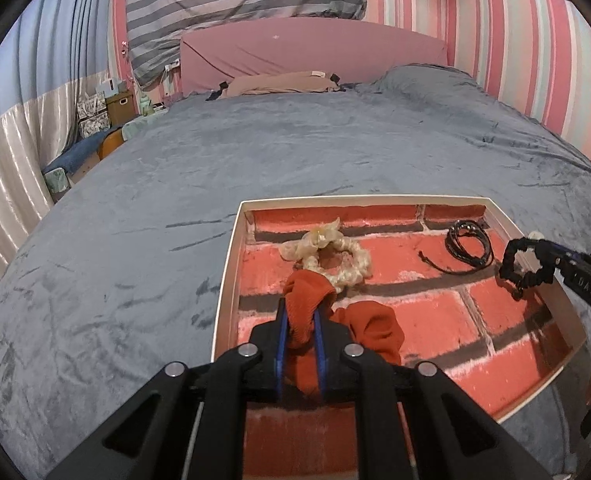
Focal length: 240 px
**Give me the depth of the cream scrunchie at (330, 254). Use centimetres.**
Roughly 22 centimetres.

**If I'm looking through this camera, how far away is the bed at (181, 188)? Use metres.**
About 0.35 metres from the camera.

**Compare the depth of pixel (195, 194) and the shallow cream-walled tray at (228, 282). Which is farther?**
Pixel (195, 194) is more distant.

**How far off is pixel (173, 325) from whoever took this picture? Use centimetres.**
Estimated at 17 centimetres.

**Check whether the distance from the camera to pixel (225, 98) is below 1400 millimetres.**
yes

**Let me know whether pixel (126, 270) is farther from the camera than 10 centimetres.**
yes

